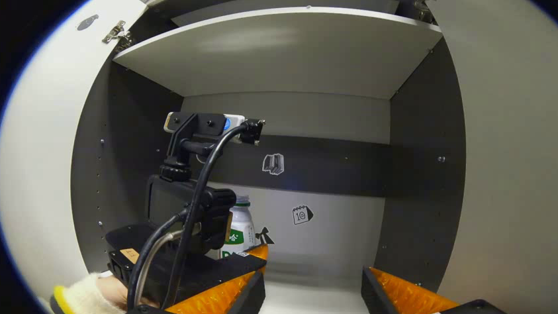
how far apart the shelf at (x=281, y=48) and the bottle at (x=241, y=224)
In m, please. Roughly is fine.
about 0.29 m
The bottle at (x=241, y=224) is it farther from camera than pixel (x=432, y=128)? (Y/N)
Y
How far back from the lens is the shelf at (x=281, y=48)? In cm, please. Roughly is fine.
about 27 cm
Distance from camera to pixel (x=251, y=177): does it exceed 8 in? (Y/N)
Y
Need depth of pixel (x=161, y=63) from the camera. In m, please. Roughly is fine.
about 0.30 m
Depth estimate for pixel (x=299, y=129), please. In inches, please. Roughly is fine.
about 16 in
